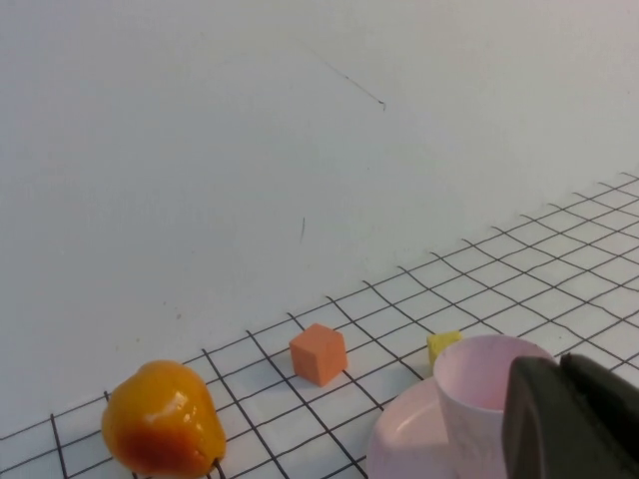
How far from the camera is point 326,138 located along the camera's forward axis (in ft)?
1.983

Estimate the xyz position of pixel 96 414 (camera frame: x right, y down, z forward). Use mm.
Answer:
(-208, 156, 564)

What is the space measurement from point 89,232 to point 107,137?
84 millimetres

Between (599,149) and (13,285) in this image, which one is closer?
(13,285)

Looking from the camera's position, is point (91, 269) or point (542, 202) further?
point (542, 202)

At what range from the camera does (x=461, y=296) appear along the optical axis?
0.654 metres

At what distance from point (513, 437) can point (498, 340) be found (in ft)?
1.022

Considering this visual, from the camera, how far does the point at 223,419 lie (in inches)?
20.78

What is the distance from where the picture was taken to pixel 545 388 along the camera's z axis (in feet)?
0.323

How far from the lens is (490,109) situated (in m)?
0.698

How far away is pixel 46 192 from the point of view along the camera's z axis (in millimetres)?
495

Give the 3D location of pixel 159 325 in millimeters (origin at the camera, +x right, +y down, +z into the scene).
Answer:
(-157, 78, 588)

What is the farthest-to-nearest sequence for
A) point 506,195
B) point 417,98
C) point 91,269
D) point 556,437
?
point 506,195
point 417,98
point 91,269
point 556,437

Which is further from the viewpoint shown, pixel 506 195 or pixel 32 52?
pixel 506 195

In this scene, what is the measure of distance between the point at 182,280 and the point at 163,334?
58 mm

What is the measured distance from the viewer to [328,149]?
610mm

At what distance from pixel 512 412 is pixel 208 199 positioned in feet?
1.577

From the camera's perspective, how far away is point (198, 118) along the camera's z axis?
534 millimetres

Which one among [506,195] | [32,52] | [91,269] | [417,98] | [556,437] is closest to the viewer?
[556,437]

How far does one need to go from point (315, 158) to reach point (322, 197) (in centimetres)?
4.4

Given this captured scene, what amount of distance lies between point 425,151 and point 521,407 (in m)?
0.588

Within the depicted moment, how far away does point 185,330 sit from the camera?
0.604 m

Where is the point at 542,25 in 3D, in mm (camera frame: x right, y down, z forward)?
(250, -249, 693)
